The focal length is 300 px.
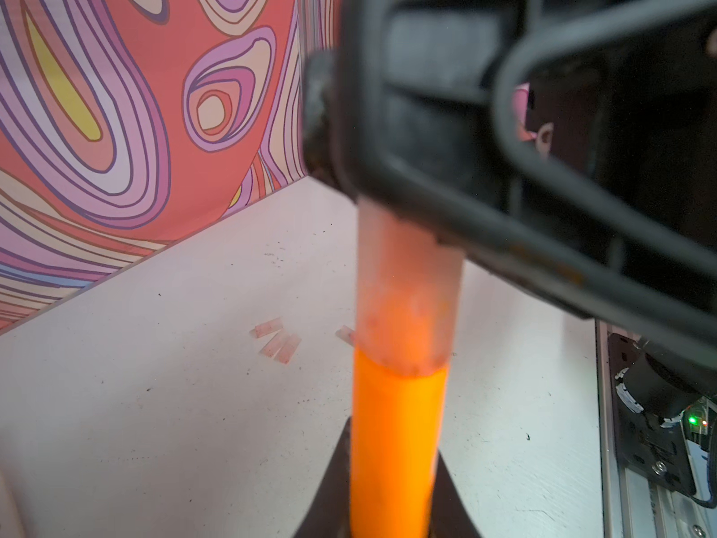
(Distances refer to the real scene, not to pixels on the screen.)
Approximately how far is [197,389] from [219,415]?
4.6 cm

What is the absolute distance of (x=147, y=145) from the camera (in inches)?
20.85

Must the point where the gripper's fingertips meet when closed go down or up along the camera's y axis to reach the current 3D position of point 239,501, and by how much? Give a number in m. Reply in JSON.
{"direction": "down", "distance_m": 0.152}

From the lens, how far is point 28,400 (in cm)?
36.5

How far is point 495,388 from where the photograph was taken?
1.237 ft

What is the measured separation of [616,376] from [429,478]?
0.47 meters

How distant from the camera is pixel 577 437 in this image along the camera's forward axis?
334 millimetres

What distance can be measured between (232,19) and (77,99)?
0.29m

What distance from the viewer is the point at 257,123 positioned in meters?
0.69

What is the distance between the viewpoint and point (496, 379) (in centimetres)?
38.8

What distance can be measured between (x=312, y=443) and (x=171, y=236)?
478 mm

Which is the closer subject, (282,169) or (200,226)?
(200,226)

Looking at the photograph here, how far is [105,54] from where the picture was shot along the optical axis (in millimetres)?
451

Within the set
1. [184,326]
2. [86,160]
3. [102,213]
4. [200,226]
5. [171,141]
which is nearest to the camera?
[184,326]

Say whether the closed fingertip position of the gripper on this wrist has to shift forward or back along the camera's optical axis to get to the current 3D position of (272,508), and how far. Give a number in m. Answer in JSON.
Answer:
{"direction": "forward", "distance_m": 0.195}

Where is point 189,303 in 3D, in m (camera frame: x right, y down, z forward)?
(-0.251, 0.048, 0.476)

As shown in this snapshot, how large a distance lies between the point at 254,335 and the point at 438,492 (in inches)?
15.92

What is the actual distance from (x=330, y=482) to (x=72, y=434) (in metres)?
0.41

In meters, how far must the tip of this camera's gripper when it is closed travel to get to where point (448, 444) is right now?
0.28

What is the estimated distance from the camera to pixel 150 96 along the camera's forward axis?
511 mm

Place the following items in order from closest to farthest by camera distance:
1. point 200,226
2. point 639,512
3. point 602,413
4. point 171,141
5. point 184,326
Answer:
point 639,512 < point 602,413 < point 184,326 < point 171,141 < point 200,226

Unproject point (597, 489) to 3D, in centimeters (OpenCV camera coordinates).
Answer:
(25.0, 21.6, 29.7)

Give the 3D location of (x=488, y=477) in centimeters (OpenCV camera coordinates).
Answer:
(13.7, 20.3, 30.6)

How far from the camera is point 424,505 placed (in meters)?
0.06

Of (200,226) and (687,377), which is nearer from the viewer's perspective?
(687,377)

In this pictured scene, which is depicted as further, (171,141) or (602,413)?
(171,141)

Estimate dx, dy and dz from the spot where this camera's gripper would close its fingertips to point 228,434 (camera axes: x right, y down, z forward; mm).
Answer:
(-144, 116, 243)
